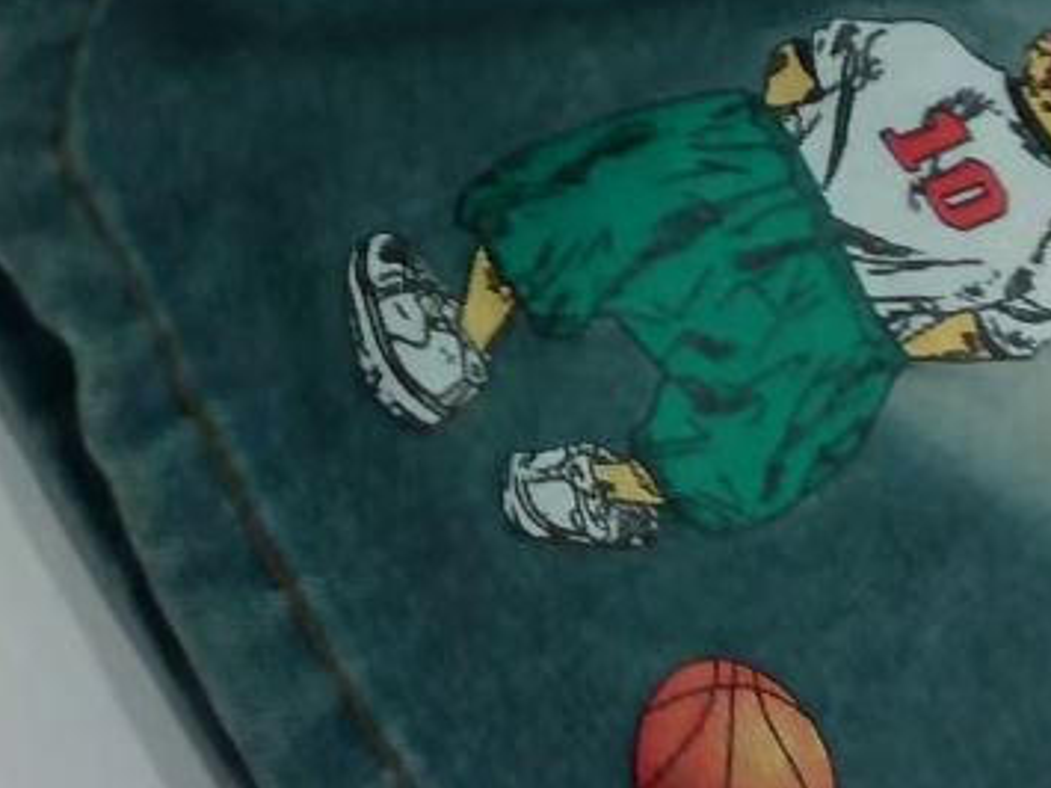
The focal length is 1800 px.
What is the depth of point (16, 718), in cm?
18.3
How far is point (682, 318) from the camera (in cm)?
23.8
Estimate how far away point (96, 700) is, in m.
0.187
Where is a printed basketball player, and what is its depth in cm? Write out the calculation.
Position in the image: (839, 226)
Edges: (694, 98), (842, 460)
Size in the image = √((842 − 694)² + (460 − 98)²) = 391 px
Physical size ≈ 5.5 cm
Depth = focal length × physical size ÷ size in the image = 1800 × 5.5 ÷ 391 = 25.3 cm
